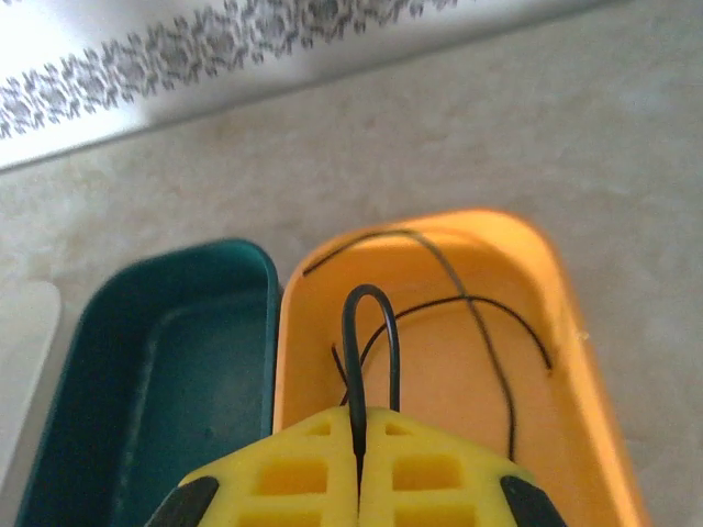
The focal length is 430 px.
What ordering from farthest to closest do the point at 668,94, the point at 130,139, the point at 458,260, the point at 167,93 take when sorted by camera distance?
1. the point at 130,139
2. the point at 167,93
3. the point at 668,94
4. the point at 458,260

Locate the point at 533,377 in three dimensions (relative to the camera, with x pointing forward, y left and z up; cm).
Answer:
(26.2, -11.1, -6.6)

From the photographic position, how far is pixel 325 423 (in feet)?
0.27

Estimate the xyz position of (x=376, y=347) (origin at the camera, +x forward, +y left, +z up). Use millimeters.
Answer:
(303, -17, -56)

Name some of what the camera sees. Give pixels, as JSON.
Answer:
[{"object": "black cable", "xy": [350, 340]}]

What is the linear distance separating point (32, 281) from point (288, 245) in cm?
31.2

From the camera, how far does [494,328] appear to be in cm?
28.4

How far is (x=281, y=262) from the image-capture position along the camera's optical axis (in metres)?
0.38

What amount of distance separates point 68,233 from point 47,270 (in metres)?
0.05

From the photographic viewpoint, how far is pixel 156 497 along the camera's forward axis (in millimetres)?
299

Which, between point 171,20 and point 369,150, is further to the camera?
point 171,20

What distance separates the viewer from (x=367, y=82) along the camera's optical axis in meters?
0.46

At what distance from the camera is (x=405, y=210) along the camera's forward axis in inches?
14.19

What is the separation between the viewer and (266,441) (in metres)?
0.07

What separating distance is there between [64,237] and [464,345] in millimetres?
464

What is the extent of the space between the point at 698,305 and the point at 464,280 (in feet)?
0.45

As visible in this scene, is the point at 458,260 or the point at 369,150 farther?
the point at 369,150

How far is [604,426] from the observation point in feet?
0.62
